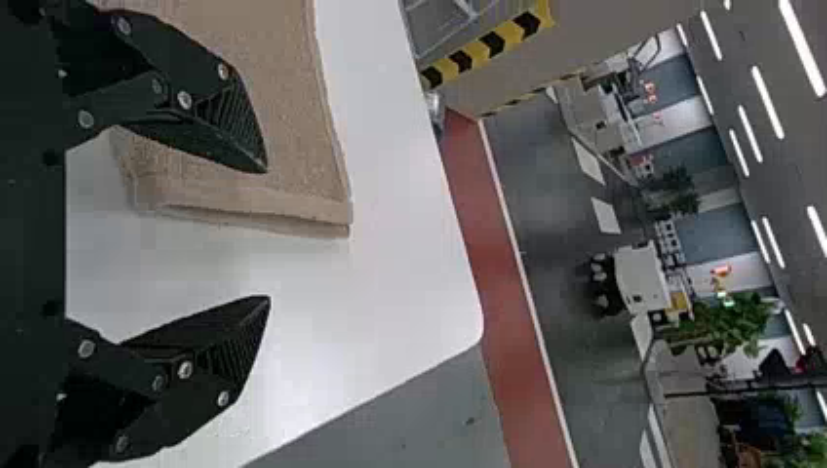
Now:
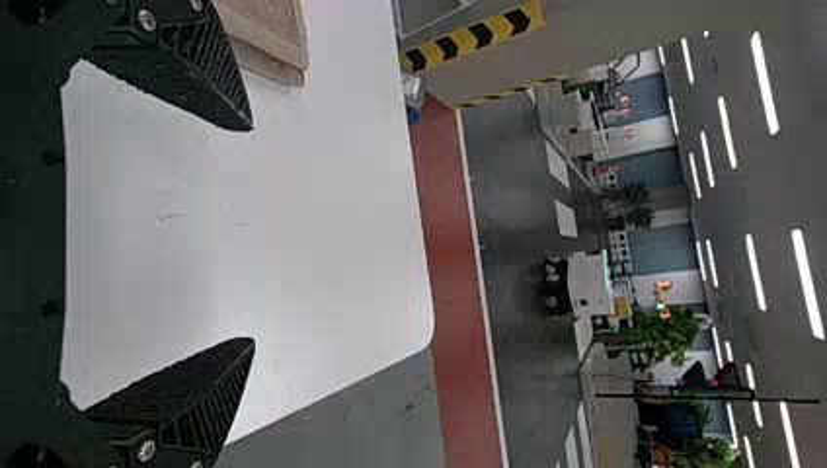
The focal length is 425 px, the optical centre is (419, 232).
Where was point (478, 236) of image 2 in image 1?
[518, 242]
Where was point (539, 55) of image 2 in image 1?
[554, 54]
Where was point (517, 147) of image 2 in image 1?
[545, 149]
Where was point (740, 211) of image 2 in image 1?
[795, 183]
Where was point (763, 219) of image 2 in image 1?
[821, 190]
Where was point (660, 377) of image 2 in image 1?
[734, 370]
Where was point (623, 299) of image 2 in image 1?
[679, 291]
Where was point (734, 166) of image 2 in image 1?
[781, 137]
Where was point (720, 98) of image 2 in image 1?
[754, 68]
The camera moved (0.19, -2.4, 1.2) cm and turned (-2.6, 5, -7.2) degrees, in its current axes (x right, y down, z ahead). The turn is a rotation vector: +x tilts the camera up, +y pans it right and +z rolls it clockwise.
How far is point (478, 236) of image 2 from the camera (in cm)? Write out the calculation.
In image 1: (518, 242)
Lens distortion: small
With the camera's turn undone = (518, 242) rotated by (2.6, -5, 7.2) degrees = (479, 233)
Disparity in y = 233 - 236 = -3 px, too small to triangulate
Depth by eye: about 322.4 cm
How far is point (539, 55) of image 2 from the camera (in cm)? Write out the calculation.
In image 1: (554, 54)
Lens distortion: small
With the camera's turn undone = (554, 54) rotated by (2.6, -5, 7.2) degrees = (538, 52)
Disparity in y = 52 - 55 = -3 px, too small to triangulate
Depth by eye: about 238.4 cm
